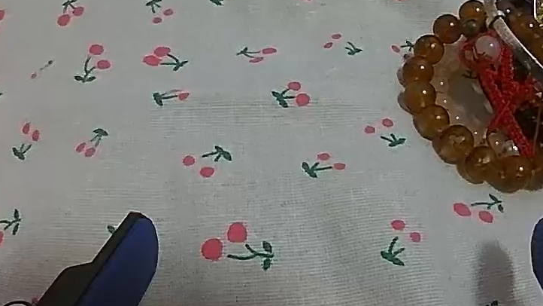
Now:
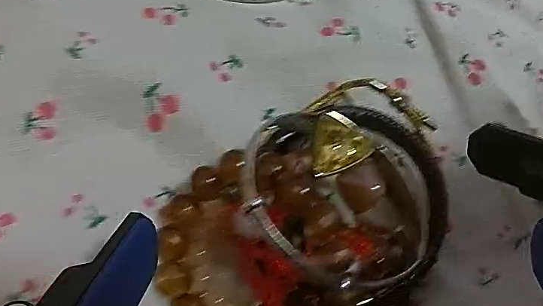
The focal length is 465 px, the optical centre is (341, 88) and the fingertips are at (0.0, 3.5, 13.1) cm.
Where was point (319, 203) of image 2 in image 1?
[542, 36]
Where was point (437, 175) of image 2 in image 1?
out of view
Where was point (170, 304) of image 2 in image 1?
[414, 118]
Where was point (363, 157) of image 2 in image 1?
out of view
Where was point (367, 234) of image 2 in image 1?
out of view
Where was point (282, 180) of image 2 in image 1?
[513, 19]
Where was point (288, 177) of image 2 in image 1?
[516, 18]
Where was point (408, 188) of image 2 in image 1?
out of view
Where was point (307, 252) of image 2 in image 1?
[538, 62]
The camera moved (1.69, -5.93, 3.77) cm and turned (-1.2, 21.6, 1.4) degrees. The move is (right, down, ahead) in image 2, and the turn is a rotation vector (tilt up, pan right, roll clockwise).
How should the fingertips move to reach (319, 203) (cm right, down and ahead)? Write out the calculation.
Match in image 1: (542, 36)
Lens distortion: noticeable, but triangulation still works here
With the camera's turn undone = (542, 36) rotated by (1.2, -21.6, -1.4) degrees = (354, 28)
Parallax in y = 28 − 203 = -175 px
Pixels from centre = 28 − 88 = -60 px
Depth = (focal length × move down − pixels from centre × move ahead) / parallax = (465 × (-5.93) − (-60) × 3.77) / (-175) = (-2757.45 − (-226.2)) / (-175) = -2531.25 / (-175) = 14.5 cm
Right of the camera = (x − centre x) × depth / focal length = (319 − 341) × 14.5 / 465 = -0.7 cm
Down from the camera = (y − centre y) × depth / focal length = (203 − 88) × 14.5 / 465 = 3.6 cm
From the fingertips = (right, down, depth) − fingertips = (-0.7, 3.6, 14.5) − (0.0, 3.5, 13.1) = (-0.7, 0.1, 1.4) cm
Would closing now pinch that exact spot? maybe
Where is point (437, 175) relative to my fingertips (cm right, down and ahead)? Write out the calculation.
Match in image 1: out of view, so can't triangulate
Estimated depth ≈ 17.6 cm
Right of the camera = (x − centre x) × depth / focal length = (437 − 341) × 17.6 / 465 = 3.6 cm
Down from the camera = (y − centre y) × depth / focal length = (175 − 88) × 17.6 / 465 = 3.3 cm
From the fingertips = (right, down, depth) − fingertips = (3.6, 3.3, 17.6) − (0.0, 3.5, 13.1) = (3.6, -0.2, 4.5) cm
Would closing now pinch that exact spot? no
